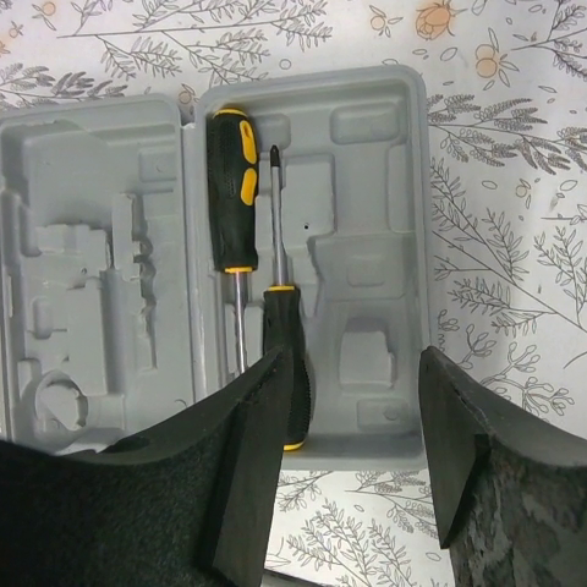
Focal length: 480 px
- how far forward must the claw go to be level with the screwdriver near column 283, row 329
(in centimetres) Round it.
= 6
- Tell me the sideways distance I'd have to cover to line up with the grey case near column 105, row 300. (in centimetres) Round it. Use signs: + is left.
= 14
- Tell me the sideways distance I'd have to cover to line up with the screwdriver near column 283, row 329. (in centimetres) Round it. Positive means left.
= 4
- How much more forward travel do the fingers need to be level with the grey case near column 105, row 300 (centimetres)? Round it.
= 9
